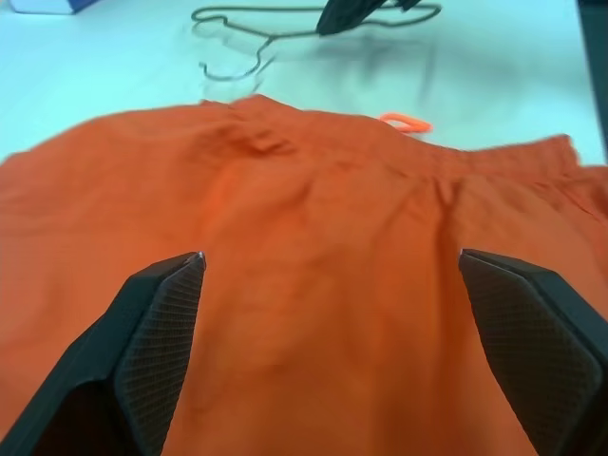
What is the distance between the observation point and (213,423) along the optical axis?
0.14 m

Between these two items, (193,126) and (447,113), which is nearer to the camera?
(193,126)

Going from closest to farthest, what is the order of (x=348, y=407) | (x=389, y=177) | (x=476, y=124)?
(x=348, y=407)
(x=389, y=177)
(x=476, y=124)

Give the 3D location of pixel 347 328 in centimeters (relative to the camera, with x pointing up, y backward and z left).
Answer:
(-4.1, -15.8, -1.9)

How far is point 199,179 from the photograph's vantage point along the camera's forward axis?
8.40 inches

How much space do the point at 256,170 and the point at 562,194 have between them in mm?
172

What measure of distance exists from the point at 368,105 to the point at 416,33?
6.41 inches

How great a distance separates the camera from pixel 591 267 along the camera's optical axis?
0.543 feet

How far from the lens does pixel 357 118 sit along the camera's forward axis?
0.755 ft

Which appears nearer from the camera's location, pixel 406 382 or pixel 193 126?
pixel 406 382

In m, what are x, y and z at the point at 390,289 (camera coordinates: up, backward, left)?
(-0.026, -0.171, -0.040)

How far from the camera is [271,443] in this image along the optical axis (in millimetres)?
131

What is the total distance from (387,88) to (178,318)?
0.30 metres

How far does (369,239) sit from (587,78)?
0.974 feet

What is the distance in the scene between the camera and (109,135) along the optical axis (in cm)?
22.2

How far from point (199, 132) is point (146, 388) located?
18.2 centimetres

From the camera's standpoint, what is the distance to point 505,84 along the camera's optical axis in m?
0.33

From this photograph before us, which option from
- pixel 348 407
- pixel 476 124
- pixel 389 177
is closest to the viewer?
pixel 348 407

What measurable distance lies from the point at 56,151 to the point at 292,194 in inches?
5.54

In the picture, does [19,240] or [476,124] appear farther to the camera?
[476,124]

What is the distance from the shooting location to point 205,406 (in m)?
0.14

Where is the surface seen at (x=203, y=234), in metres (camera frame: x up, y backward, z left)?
(-0.002, -0.194, 0.051)

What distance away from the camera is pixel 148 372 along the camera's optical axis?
66mm
